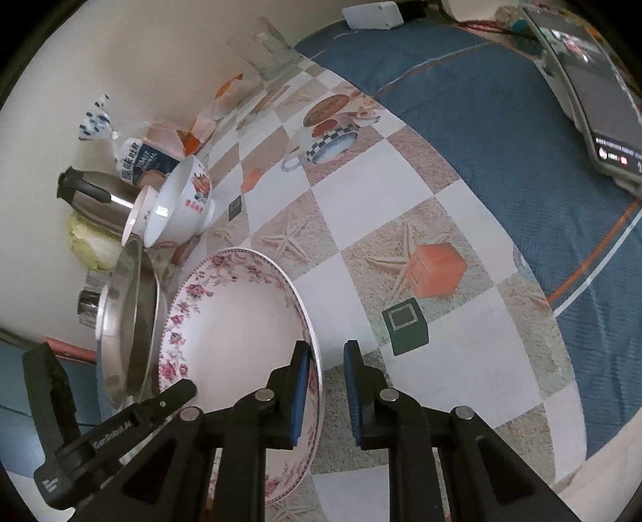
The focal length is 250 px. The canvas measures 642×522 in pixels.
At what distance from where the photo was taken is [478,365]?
9.2 cm

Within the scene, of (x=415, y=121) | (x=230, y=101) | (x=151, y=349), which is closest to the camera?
(x=415, y=121)

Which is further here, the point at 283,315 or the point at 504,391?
the point at 283,315

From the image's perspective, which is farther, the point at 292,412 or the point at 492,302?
the point at 492,302

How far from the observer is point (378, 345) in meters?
0.121

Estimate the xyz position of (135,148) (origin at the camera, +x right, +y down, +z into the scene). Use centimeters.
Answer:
(-34.9, -24.7, 30.0)

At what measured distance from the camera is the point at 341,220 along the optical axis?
0.502 ft

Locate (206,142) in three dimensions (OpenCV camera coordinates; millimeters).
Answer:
(-222, -262, 366)

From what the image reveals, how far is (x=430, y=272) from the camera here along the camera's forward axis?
11.6 cm

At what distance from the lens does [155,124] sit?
12.57 inches

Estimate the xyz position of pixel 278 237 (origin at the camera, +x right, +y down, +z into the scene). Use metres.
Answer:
(-0.035, -0.034, 0.180)

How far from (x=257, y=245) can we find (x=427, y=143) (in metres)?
0.148

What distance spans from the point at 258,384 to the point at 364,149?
0.590 feet

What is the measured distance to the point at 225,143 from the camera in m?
0.307

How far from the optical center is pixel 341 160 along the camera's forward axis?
16.8 cm

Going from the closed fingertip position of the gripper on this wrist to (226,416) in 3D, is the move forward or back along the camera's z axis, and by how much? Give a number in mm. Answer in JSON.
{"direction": "back", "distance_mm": 59}

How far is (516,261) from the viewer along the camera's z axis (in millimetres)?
92

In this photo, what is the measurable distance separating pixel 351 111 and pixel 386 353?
19.9 centimetres

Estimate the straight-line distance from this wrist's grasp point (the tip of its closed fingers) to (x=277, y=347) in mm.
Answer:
39

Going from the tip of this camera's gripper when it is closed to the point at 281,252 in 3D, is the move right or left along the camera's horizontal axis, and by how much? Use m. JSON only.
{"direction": "left", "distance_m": 0.032}

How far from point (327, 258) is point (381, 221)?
0.040 metres

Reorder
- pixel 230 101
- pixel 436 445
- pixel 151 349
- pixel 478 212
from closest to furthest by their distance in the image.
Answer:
pixel 436 445 → pixel 478 212 → pixel 151 349 → pixel 230 101

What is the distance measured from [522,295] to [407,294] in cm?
6.0

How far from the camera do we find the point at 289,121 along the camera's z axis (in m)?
0.227

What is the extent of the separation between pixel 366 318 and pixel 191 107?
0.591 m

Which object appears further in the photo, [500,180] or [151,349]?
[151,349]

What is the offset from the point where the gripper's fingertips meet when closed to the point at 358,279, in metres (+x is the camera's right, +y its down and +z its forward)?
(0.018, -0.038, 0.008)
